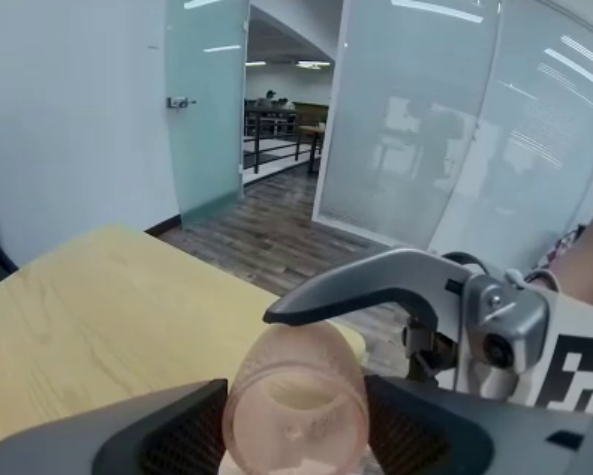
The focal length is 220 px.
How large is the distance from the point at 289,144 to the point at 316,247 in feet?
9.546

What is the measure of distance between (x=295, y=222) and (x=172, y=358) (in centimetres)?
198.1

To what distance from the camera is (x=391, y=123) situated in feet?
5.238

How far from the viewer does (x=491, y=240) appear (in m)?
1.546

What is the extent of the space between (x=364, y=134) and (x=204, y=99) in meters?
1.283

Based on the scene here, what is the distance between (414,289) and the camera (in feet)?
0.335

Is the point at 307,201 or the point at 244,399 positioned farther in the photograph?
the point at 307,201

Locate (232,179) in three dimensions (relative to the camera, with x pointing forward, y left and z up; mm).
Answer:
(2245, 637, 601)

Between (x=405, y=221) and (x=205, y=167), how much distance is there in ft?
5.790

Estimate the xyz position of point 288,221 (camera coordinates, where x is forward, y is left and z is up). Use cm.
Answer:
(217.8, 7.8, 16.0)

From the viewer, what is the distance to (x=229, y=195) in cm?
228.8

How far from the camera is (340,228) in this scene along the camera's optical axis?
7.075ft

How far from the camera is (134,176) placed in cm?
131.9

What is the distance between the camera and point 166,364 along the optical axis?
199mm

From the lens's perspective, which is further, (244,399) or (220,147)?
(220,147)

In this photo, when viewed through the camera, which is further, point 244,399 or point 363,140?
point 363,140

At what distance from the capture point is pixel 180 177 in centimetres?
168.3
